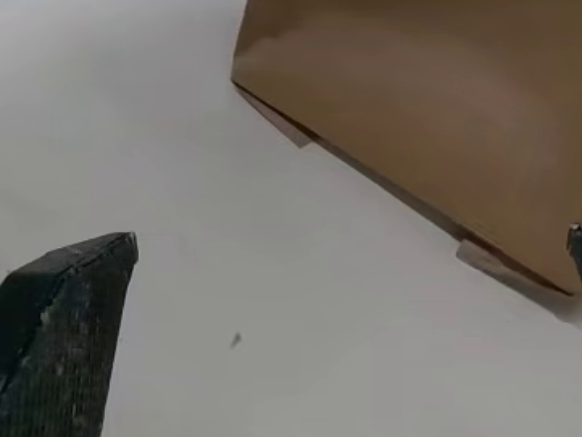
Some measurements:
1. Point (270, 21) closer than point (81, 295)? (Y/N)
N
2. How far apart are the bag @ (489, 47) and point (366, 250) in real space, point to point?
98mm
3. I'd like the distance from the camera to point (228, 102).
337mm
